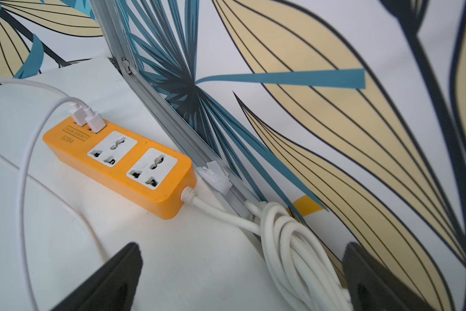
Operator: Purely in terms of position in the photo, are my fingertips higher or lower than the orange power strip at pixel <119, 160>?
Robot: lower
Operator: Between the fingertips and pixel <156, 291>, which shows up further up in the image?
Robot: the fingertips
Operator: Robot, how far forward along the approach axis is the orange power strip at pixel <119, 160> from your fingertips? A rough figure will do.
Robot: 10 cm
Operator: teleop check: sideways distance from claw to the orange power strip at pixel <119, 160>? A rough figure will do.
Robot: left 11 cm
